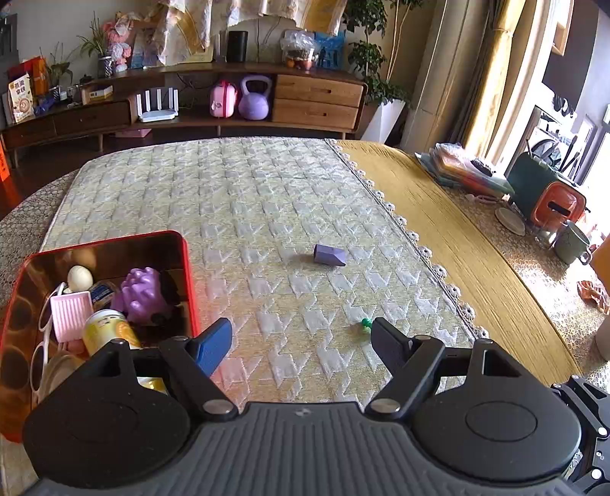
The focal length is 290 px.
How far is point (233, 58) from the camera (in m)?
1.397
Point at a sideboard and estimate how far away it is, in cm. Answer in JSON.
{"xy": [318, 99], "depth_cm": 144.5}
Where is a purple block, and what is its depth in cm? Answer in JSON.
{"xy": [329, 255], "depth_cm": 32.0}
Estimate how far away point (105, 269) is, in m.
0.241
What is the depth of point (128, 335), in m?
0.184
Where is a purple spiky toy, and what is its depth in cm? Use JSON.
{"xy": [140, 298], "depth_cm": 20.1}
